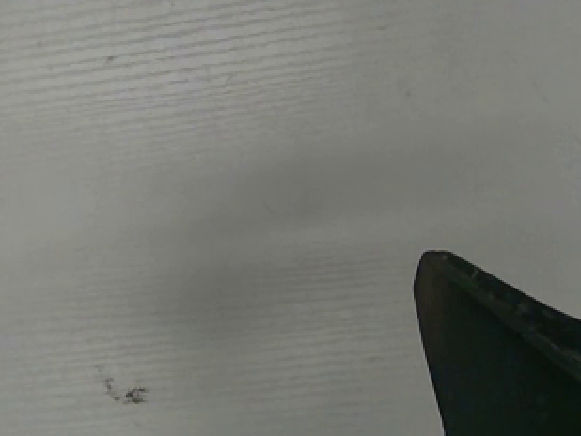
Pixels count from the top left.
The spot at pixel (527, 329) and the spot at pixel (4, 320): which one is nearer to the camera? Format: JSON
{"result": "spot at pixel (527, 329)"}
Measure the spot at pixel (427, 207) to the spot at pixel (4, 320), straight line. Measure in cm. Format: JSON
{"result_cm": 16.7}
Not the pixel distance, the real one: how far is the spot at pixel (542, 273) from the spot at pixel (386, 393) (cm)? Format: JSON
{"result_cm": 7.5}
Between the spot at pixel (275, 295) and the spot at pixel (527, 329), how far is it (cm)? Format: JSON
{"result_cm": 18.4}
